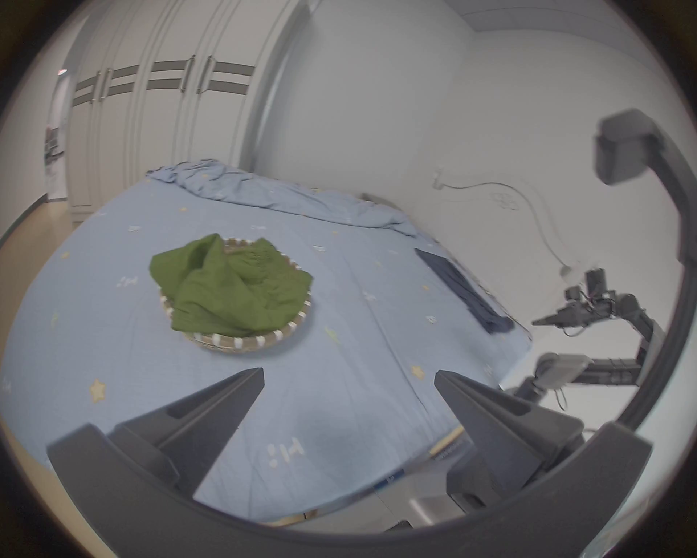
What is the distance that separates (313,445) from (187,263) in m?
0.32

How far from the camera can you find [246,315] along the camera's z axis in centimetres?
24.3

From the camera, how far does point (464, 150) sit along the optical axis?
1218mm

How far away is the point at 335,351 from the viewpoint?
365mm

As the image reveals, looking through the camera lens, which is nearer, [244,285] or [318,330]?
[244,285]

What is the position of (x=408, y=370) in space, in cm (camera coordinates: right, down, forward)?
(13.9, 20.8, 39.2)

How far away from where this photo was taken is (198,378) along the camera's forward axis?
8.59 inches

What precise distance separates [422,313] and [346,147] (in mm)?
1725

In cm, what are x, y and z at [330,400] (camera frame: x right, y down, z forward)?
(-3.0, 20.5, 28.2)

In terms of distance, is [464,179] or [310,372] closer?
[310,372]

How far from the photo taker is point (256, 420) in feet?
0.70

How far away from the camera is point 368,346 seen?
406mm

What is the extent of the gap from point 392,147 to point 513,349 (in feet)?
6.62

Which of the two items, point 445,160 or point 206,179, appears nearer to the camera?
point 206,179

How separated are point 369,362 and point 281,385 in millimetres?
185

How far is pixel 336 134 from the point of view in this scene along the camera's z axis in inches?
58.08

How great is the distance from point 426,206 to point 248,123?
5.088 feet

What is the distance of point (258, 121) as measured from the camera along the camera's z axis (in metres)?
1.18

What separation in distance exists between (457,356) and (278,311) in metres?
0.51

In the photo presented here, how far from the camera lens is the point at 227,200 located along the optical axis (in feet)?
2.18

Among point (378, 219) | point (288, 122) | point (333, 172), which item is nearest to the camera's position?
point (378, 219)

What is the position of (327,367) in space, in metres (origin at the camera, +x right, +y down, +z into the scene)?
(-0.038, 0.166, 0.331)

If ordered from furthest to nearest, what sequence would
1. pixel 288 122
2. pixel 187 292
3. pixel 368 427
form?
1. pixel 288 122
2. pixel 368 427
3. pixel 187 292
